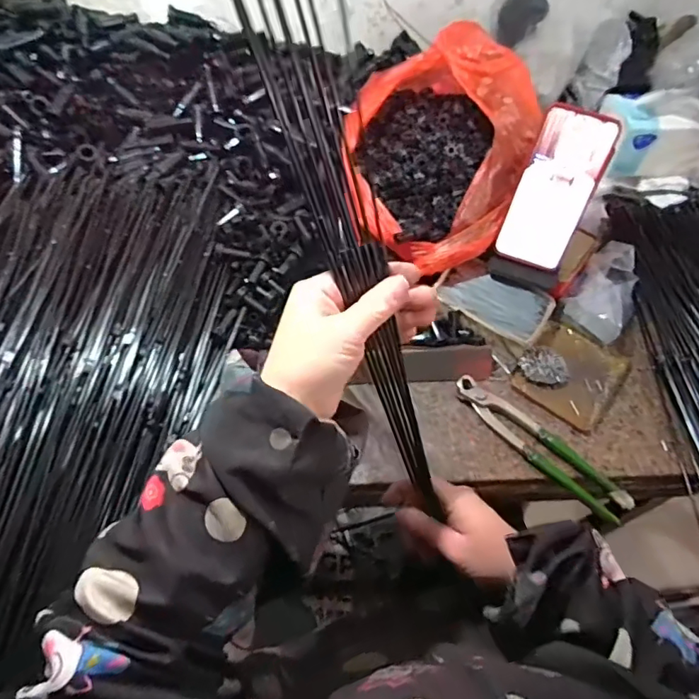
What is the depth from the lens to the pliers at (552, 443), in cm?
52.3
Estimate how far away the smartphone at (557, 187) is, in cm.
55.7
